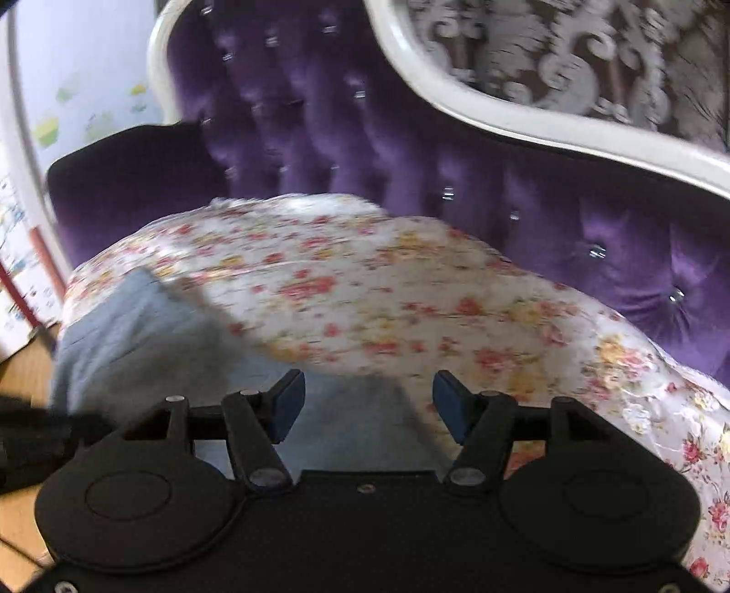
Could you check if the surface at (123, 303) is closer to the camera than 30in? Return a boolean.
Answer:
true
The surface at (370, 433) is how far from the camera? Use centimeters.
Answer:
That's 19.7cm.
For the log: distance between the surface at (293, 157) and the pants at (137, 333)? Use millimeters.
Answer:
About 396mm.
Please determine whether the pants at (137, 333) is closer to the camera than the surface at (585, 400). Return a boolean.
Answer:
false
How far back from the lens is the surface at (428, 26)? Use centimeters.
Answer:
It's roughly 34.3cm from the lens.
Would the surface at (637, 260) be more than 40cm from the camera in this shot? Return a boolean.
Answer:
false
